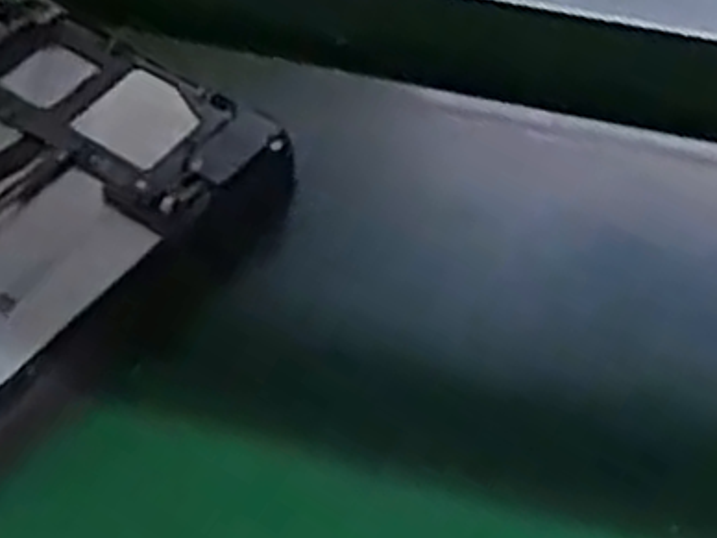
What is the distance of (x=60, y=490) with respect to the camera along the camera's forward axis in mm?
420

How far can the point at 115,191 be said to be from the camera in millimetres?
492

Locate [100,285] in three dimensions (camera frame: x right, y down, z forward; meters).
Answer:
(-0.091, 0.006, 0.465)

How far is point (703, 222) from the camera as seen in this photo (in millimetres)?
522

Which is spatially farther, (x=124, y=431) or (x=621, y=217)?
(x=621, y=217)

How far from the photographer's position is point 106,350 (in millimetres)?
451

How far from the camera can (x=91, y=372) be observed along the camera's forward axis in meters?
0.45

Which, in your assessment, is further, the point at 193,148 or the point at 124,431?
the point at 193,148

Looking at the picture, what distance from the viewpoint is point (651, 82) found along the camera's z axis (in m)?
0.80

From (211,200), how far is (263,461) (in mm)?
102

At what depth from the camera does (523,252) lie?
0.51 m

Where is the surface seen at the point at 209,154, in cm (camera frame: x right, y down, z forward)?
(-5.6, -4.3, 50.4)

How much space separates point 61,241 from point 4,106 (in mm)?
83

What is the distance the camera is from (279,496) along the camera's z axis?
444 mm

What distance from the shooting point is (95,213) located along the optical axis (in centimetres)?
48.8

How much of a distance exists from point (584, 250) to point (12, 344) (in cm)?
21.5

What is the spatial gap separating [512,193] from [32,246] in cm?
18.1

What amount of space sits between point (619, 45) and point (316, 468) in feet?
1.38

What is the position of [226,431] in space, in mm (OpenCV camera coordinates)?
(-45, 56, 450)

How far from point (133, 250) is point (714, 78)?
445mm
